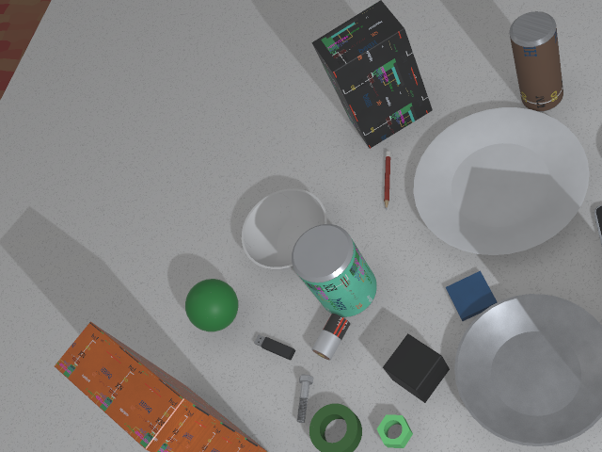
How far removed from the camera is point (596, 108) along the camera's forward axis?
0.981 meters

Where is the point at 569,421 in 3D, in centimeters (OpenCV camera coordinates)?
(27.6, 20.0, 80.2)

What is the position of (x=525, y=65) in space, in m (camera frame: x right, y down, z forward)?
(0.268, -0.191, 0.933)

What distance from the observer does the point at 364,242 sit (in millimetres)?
1004

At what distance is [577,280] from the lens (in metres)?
0.884

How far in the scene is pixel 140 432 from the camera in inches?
28.92

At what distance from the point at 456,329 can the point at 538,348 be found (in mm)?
95

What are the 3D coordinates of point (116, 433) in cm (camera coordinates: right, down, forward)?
(-23.2, 26.0, 99.5)

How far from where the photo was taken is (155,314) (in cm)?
106.2

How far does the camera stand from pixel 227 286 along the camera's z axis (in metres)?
0.987

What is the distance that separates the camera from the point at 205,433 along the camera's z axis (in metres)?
0.789

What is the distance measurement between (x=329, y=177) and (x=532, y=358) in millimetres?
371

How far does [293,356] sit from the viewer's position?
96.1 centimetres

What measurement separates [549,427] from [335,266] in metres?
0.280

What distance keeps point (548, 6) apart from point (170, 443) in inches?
30.25

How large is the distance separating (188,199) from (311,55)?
289mm

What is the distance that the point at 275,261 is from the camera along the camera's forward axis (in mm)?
1028
